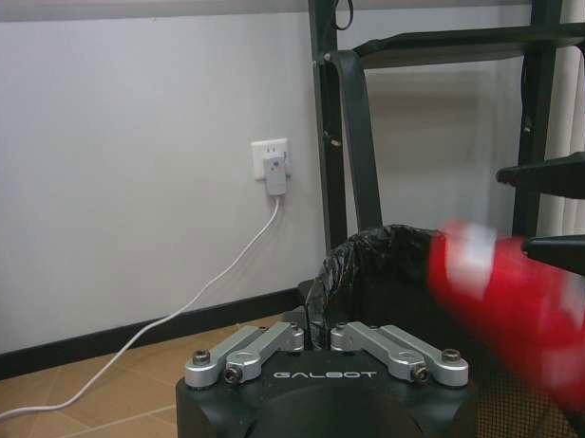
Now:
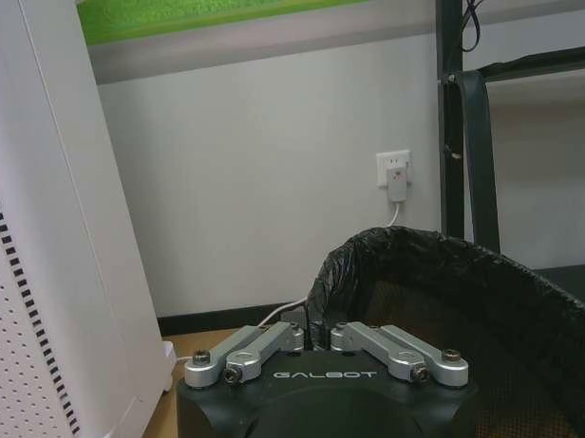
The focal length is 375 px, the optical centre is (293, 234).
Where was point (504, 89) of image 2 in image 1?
[376, 78]
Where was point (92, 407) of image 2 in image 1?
out of view
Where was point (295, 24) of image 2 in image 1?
out of view
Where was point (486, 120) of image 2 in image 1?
[365, 103]
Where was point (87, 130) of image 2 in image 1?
out of view
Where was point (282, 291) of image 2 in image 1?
[149, 306]
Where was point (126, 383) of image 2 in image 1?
out of view
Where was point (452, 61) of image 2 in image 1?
[327, 39]
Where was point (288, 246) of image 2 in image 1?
[152, 253]
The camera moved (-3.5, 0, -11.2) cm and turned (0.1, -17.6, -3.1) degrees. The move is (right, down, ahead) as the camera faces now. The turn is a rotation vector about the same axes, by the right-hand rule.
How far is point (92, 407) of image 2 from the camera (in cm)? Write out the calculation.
In image 1: out of view, so can't triangulate
Estimated depth ~ 52.3 cm
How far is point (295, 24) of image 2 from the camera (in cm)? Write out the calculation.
In image 1: out of view, so can't triangulate
Estimated depth ~ 83.9 cm
